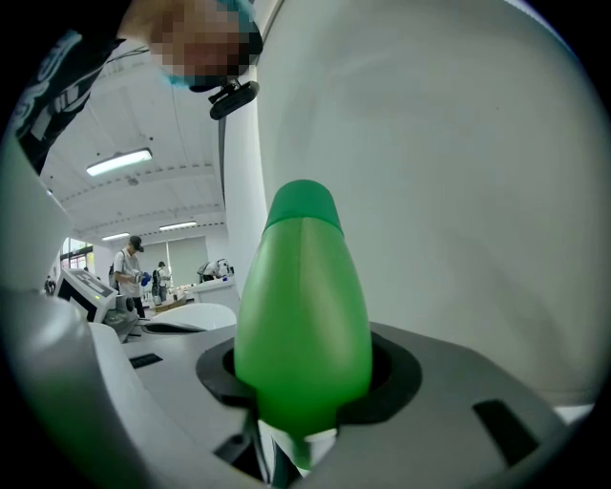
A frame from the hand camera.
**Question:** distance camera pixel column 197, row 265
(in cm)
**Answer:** ~510.1 centimetres.

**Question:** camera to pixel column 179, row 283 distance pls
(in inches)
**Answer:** ~187.3 inches.

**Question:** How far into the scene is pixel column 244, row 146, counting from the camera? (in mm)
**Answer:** ~668 millimetres.

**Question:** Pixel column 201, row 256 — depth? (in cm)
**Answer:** ~522.0 centimetres.

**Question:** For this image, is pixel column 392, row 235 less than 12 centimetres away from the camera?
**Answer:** No.

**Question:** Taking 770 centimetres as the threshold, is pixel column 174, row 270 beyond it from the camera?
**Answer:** No.

